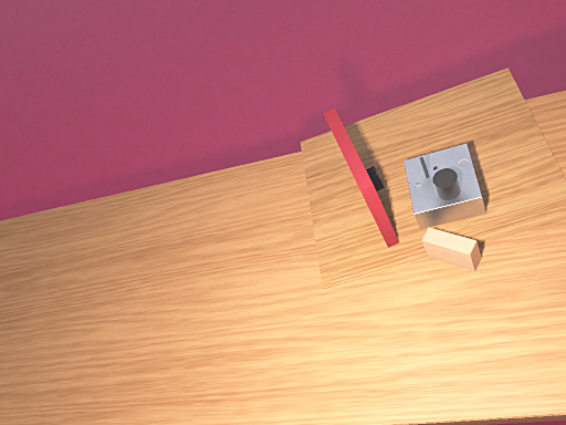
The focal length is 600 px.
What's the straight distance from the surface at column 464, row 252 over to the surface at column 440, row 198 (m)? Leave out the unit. 0.13
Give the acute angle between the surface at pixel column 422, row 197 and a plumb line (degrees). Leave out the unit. 90
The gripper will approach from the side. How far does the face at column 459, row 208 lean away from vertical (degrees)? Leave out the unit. 1
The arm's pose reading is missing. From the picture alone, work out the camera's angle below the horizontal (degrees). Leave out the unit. 48
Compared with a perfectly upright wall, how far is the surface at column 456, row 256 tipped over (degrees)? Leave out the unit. 1
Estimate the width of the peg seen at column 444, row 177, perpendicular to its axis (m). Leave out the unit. 0.04
